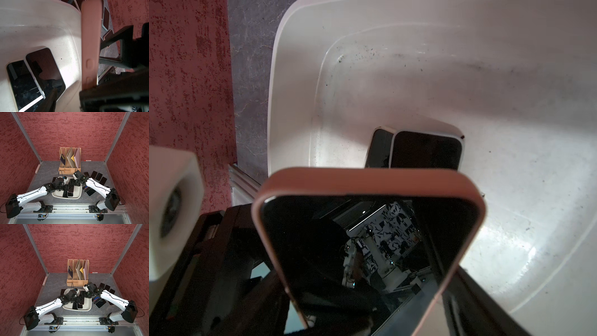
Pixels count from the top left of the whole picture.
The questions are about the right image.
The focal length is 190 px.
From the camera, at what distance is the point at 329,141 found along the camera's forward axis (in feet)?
1.005

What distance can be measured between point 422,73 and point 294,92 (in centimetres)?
17.5

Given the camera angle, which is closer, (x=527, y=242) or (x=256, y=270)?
(x=256, y=270)

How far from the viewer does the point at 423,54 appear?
205mm

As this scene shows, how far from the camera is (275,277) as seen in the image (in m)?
0.082

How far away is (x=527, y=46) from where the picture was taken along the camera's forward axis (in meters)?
0.160

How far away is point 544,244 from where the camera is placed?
0.182 meters

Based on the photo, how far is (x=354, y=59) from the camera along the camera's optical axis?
252 millimetres

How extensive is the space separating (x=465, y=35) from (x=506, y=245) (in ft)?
0.646

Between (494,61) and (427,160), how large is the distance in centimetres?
10.2

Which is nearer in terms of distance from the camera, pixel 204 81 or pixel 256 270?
pixel 256 270

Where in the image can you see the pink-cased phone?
(368, 233)

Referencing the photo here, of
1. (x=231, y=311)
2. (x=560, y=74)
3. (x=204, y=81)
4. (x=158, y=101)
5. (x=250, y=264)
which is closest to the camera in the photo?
(x=231, y=311)

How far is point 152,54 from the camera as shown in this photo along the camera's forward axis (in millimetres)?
387

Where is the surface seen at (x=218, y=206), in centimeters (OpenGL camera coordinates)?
(-50.8, -11.5, -59.2)

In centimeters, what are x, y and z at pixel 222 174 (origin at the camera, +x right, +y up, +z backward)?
(-48.0, -1.9, -57.3)

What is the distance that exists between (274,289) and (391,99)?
211 millimetres

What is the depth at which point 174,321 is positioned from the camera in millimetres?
85
